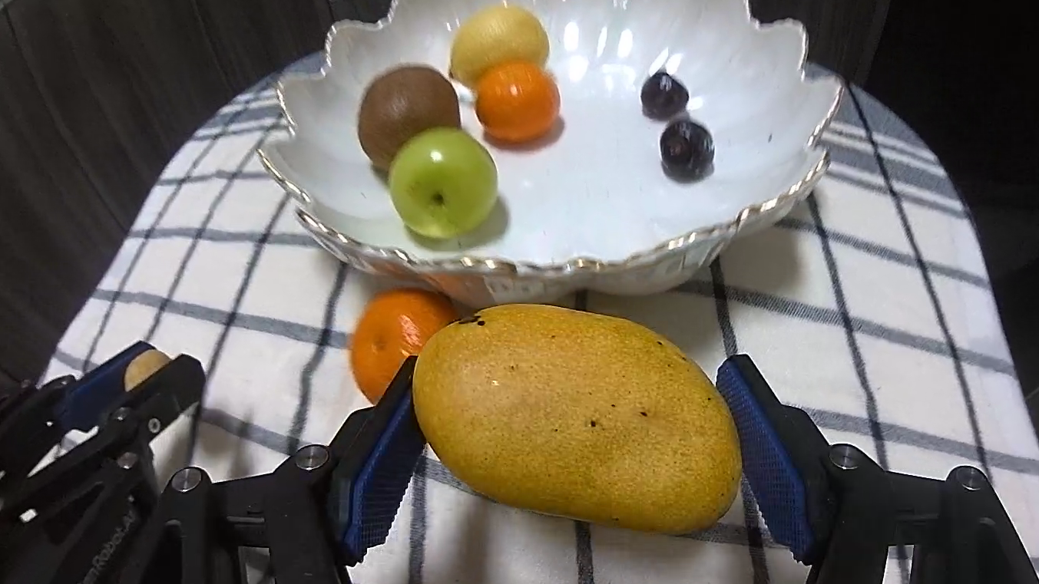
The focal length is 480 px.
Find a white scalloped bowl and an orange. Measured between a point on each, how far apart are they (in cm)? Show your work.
White scalloped bowl: pixel (589, 210), depth ≈ 22.7 cm
Orange: pixel (516, 96), depth ≈ 23.7 cm
Gap across the image ≈ 7.1 cm
Depth gap = 23.7 - 22.7 = 1.0 cm
Total distance = √(gap across the image² + depth gap²) = √(7.1² + 1.0²) = 7.2 cm
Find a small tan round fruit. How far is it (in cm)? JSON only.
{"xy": [409, 100], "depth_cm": 21.6}
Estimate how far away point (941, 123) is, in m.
0.481
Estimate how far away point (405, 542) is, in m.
0.133
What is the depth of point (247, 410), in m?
0.162
